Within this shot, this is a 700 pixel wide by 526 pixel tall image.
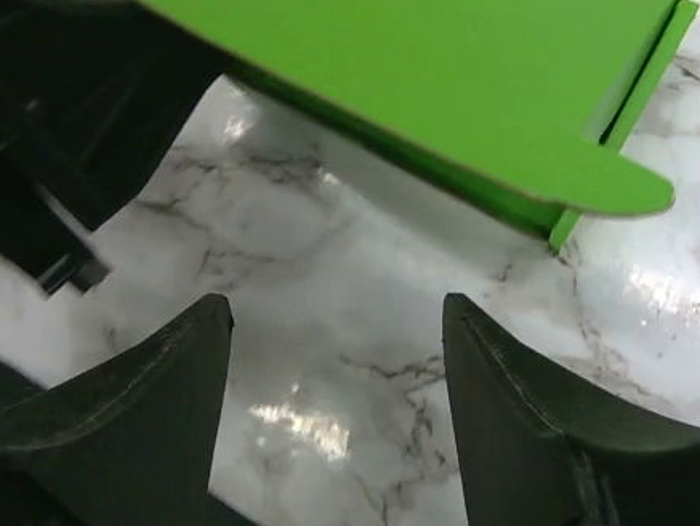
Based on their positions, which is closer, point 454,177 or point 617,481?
point 617,481

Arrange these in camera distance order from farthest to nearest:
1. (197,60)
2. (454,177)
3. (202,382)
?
(454,177) → (197,60) → (202,382)

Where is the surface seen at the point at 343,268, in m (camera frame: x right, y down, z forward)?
(-0.002, 0.002, 0.215)

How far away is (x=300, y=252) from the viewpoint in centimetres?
22.0

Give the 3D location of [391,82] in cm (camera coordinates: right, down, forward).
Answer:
(1.0, -4.1, 14.1)

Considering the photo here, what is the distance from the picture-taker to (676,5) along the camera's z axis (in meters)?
0.170

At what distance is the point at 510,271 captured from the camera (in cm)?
20.1

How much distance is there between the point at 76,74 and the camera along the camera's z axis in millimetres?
151

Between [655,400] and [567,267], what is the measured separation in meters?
0.046

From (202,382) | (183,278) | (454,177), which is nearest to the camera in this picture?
(202,382)

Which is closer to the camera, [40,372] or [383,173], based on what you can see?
[383,173]

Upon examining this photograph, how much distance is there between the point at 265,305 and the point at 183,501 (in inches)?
4.52

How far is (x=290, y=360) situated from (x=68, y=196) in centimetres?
9.1

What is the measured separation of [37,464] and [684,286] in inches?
7.16

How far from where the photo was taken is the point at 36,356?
24.1 cm

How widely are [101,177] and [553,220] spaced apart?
0.442 feet

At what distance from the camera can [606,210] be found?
0.391 ft

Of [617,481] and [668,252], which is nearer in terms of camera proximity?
[617,481]

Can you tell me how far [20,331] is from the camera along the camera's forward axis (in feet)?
0.803

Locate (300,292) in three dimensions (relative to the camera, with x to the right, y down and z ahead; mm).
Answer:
(-17, 10, 218)

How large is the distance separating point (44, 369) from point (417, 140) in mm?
182

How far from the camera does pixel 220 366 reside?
138mm

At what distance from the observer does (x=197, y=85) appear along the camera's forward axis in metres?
0.191
